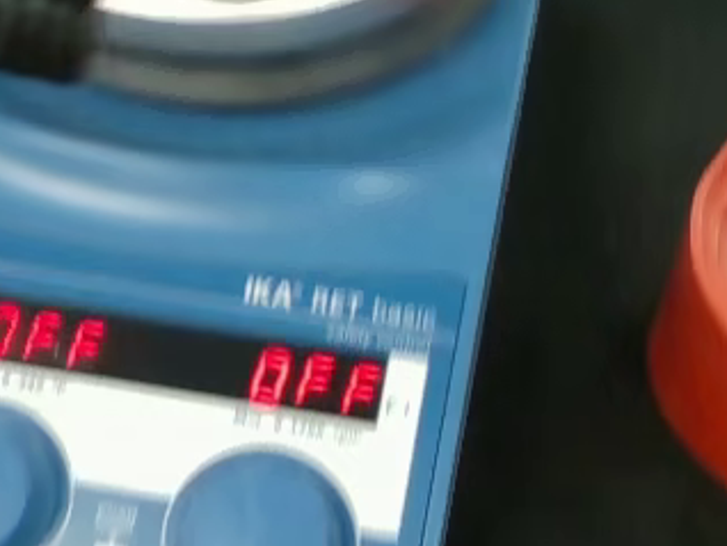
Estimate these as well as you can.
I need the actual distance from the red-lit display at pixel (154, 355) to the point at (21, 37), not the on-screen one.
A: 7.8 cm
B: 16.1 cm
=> A: 7.8 cm
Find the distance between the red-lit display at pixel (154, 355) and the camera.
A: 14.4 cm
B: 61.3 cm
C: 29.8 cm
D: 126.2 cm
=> C: 29.8 cm
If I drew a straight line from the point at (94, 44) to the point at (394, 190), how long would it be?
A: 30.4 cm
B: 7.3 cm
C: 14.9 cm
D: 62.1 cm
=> B: 7.3 cm
